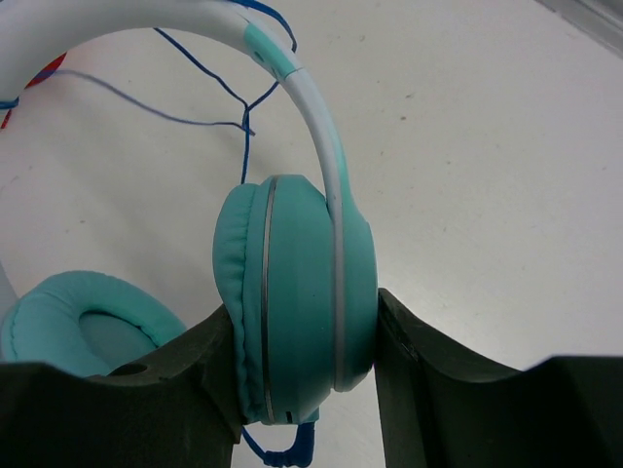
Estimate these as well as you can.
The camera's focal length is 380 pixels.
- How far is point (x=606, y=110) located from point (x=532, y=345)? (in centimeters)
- about 26.7 centimeters
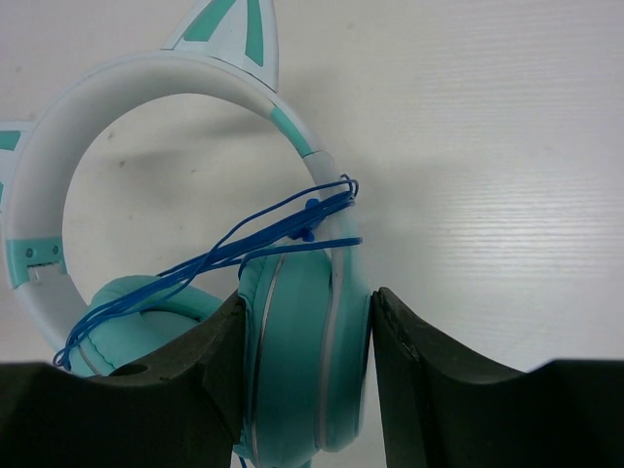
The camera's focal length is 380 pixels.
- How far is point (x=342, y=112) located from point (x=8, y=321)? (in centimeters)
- about 37.8 centimeters
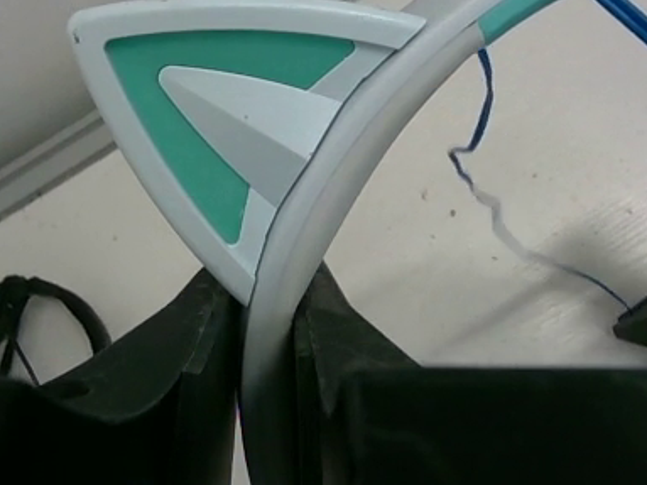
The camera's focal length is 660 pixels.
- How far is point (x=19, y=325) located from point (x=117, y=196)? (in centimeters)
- about 13.8 centimeters
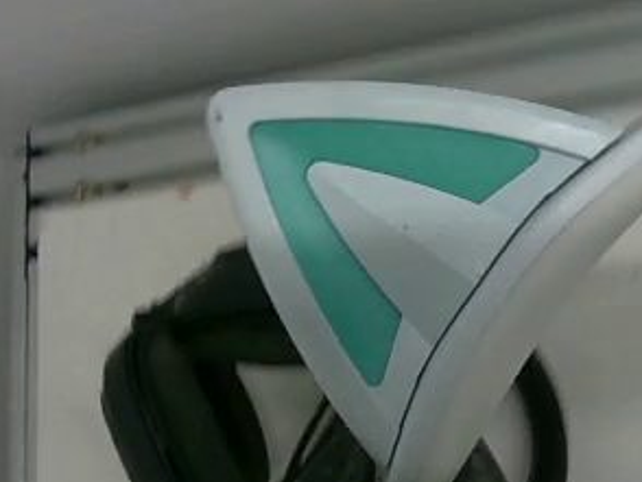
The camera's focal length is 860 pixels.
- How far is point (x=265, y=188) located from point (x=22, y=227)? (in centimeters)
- about 43.7 centimeters
